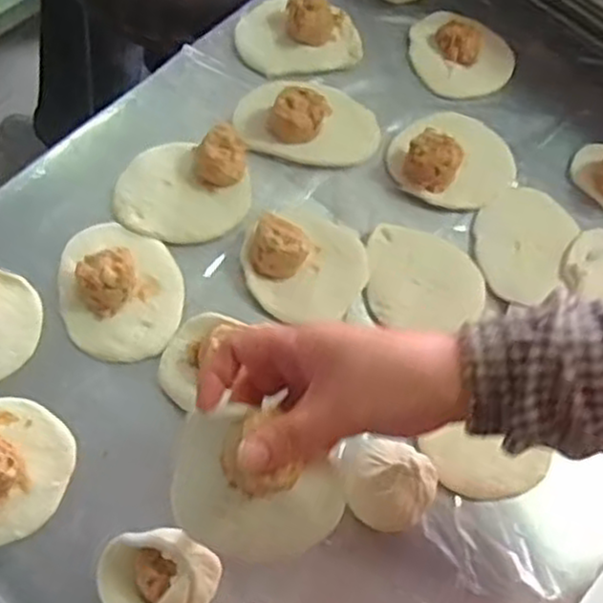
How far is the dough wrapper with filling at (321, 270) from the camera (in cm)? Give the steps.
Endpoints: (241, 265), (368, 265)
Physical size ~ 9.0 cm
Apparent size = 368 - 241 = 127 px
Focal length ~ 750 px
Depth = focal length * physical size / apparent size = 750 * 9.0 / 127 = 53.1 cm
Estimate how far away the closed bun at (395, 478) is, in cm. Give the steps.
Endpoints: (383, 437), (383, 533)
Physical size ~ 5.8 cm
Apparent size = 533 - 437 = 96 px
Depth = focal length * physical size / apparent size = 750 * 5.8 / 96 = 45.3 cm
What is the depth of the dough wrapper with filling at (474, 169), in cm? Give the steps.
Endpoints: (384, 161), (515, 162)
Physical size ~ 10.1 cm
Apparent size = sqrt((515 - 384)**2 + (162 - 161)**2) = 131 px
Depth = focal length * physical size / apparent size = 750 * 10.1 / 131 = 57.8 cm
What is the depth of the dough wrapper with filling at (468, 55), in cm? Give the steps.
Endpoints: (408, 55), (515, 55)
Physical size ~ 9.0 cm
Apparent size = 515 - 408 = 107 px
Depth = focal length * physical size / apparent size = 750 * 9.0 / 107 = 63.1 cm
